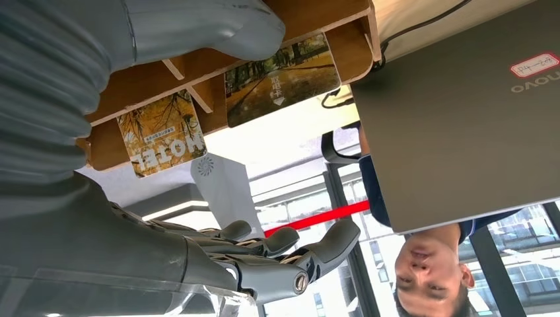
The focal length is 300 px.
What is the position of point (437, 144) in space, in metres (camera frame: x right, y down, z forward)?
(0.167, -0.014, 0.309)

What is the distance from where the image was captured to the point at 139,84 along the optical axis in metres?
0.171

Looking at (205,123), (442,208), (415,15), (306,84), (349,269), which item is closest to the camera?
(306,84)

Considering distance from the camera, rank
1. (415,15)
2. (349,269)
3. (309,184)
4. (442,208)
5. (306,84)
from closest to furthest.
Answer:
(306,84) < (442,208) < (415,15) < (349,269) < (309,184)

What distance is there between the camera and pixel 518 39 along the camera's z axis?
338 millimetres

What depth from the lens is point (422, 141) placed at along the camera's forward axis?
321 mm

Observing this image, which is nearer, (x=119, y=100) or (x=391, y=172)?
(x=119, y=100)

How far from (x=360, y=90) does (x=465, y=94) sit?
13.4 cm

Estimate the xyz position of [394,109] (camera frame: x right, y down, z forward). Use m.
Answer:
(0.145, -0.060, 0.368)

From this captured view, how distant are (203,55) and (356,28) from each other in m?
0.088

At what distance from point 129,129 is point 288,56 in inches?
4.63

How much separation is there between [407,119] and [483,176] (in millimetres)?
110

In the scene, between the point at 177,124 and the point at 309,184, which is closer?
the point at 177,124

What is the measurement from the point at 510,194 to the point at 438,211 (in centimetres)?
5.6

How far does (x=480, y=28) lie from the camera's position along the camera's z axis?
0.379 meters

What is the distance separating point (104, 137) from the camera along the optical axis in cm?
20.7

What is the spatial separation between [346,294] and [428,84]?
137.48 inches

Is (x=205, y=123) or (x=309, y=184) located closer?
(x=205, y=123)

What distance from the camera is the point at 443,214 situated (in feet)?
0.859

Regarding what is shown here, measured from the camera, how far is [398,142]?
335mm

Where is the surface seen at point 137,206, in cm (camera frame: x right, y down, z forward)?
(-168.5, 57.8, 349.9)

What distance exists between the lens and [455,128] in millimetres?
310

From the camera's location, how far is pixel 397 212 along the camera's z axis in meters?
0.284
